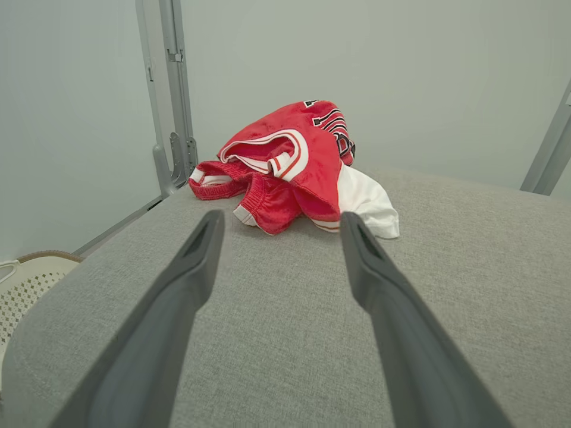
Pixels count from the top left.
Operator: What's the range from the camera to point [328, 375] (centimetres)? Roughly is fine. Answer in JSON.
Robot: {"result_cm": 21}
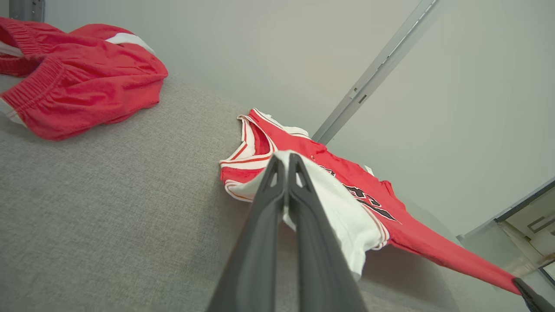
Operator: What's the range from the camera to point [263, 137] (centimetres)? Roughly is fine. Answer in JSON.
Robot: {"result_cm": 36}
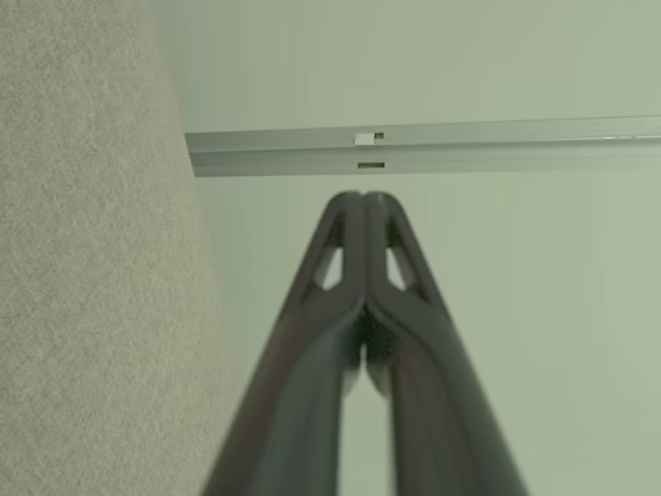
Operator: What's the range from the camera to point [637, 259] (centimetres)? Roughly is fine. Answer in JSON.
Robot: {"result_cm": 84}
